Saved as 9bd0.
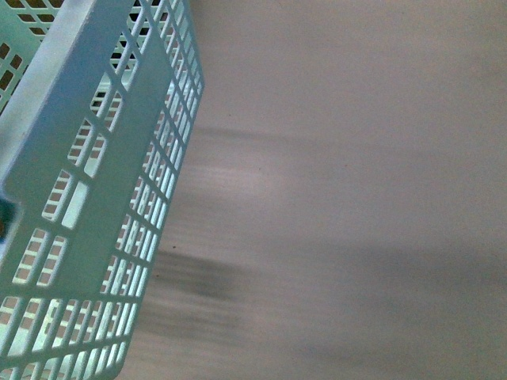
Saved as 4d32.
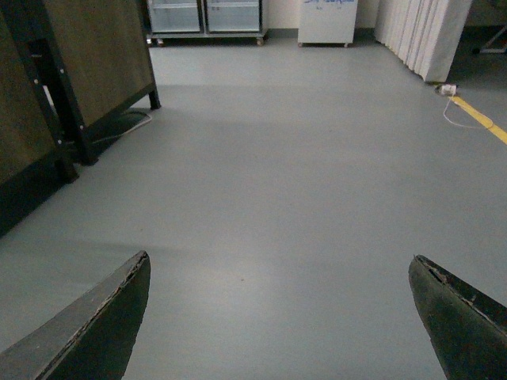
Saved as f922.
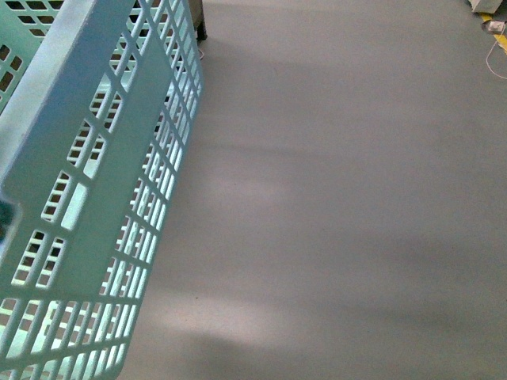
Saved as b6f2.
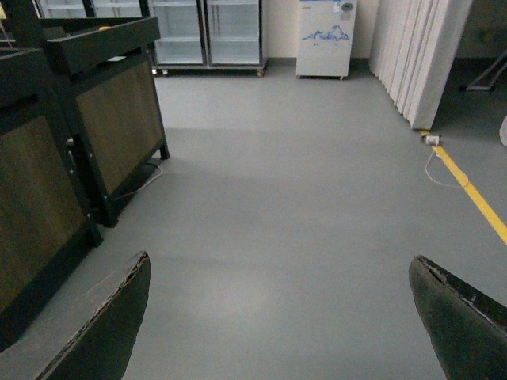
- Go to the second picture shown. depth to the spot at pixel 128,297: 8.3 centimeters
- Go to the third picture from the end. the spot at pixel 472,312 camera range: 7.4 centimeters
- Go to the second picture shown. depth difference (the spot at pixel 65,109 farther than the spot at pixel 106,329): 106.0 centimeters
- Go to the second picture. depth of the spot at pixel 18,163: 94.9 centimeters
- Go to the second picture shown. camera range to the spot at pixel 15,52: 91.4 centimeters
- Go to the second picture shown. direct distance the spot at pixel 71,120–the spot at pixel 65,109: 4.6 centimeters
